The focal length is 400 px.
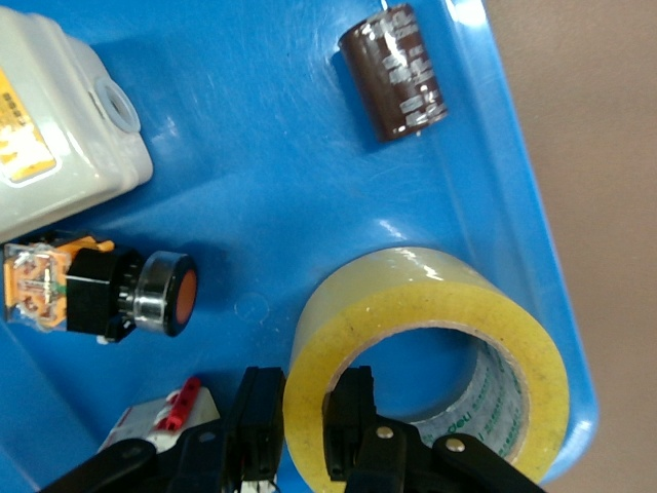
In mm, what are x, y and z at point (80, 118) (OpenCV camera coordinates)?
(-78, -41, 123)

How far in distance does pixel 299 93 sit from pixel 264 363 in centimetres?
12.9

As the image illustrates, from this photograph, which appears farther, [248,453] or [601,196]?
[601,196]

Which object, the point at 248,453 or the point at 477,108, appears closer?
the point at 248,453

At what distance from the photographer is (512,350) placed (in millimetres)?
140

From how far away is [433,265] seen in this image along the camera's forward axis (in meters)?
0.15

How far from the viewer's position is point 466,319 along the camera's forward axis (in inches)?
5.39

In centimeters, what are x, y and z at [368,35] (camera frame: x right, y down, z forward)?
(1.3, -7.5, 13.8)

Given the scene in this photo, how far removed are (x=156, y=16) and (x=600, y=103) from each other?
0.19 m

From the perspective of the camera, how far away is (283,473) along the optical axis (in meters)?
0.22

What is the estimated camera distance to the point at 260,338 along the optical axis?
0.20 metres

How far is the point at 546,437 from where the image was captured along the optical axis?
14.8cm

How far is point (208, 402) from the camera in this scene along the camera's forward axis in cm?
19.9

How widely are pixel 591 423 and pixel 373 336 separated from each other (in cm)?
12.8

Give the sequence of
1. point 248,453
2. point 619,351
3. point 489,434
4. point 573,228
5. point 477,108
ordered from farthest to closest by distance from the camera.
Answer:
point 619,351
point 573,228
point 489,434
point 477,108
point 248,453

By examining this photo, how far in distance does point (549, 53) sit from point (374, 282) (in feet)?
0.41

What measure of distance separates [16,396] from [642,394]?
0.32m

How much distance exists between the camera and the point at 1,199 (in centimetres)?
12.2

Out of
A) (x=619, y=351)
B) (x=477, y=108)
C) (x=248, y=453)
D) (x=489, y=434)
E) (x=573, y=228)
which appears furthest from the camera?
(x=619, y=351)

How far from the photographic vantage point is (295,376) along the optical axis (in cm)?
14.0

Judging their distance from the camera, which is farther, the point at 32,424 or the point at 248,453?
the point at 32,424

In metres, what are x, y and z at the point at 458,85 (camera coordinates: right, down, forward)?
(0.048, -0.062, 0.149)

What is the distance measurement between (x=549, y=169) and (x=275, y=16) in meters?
0.14
